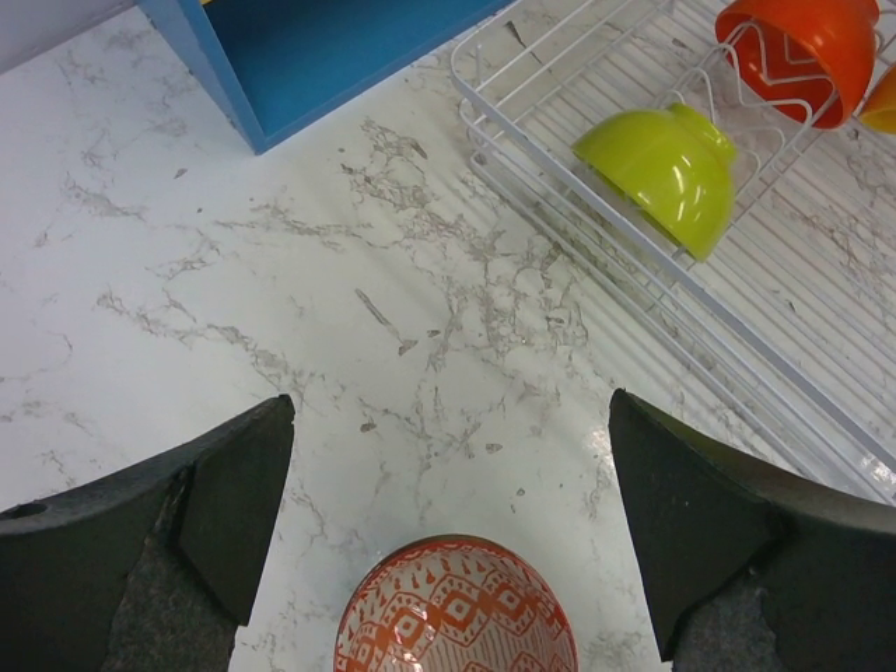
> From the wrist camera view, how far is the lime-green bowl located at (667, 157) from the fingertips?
Approx. 22.7 centimetres.
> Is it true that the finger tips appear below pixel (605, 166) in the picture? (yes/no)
Yes.
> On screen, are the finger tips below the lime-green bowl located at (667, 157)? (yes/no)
Yes.
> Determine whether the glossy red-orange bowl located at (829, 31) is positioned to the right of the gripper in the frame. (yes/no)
Yes.
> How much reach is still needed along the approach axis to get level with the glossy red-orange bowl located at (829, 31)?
Approx. 26.8 centimetres.
